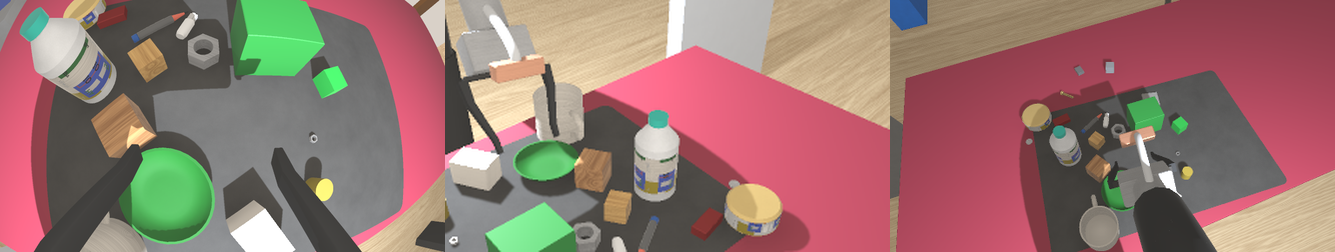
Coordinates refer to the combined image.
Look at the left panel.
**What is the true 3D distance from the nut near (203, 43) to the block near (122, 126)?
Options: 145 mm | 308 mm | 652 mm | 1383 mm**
145 mm

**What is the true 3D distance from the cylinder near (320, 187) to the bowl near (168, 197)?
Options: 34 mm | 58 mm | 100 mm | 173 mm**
173 mm

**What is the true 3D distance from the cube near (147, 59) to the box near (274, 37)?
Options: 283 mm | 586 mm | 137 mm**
137 mm

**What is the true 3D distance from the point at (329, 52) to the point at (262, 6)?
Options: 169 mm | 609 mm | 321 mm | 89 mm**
169 mm

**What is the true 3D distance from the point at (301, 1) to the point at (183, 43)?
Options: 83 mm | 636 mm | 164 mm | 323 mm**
164 mm

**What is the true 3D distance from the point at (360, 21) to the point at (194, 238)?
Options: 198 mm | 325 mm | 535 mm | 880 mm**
535 mm

